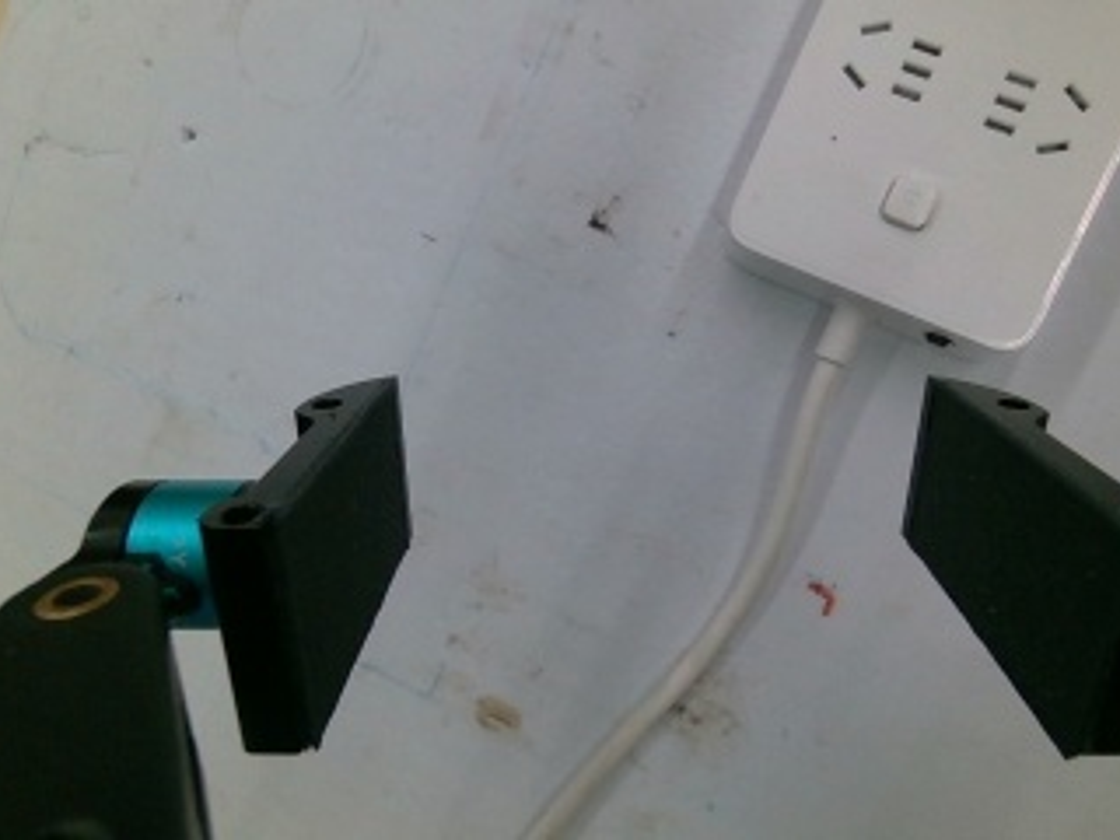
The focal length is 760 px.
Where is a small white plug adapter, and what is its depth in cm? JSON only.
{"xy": [960, 110], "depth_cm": 19.7}
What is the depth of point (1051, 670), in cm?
8.4
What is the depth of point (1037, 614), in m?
0.09
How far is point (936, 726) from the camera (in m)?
0.23
